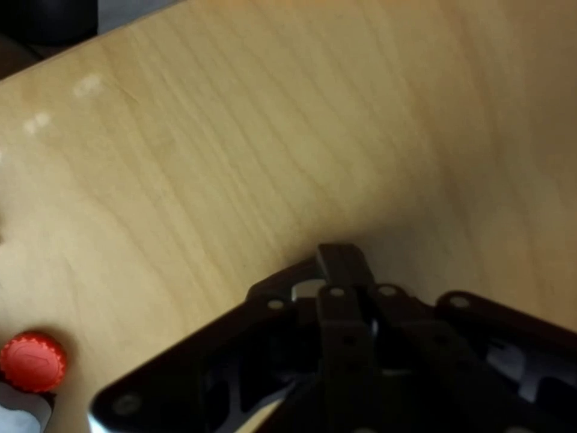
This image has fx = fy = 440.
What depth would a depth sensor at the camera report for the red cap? 21.6 cm
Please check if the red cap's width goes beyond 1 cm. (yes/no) yes
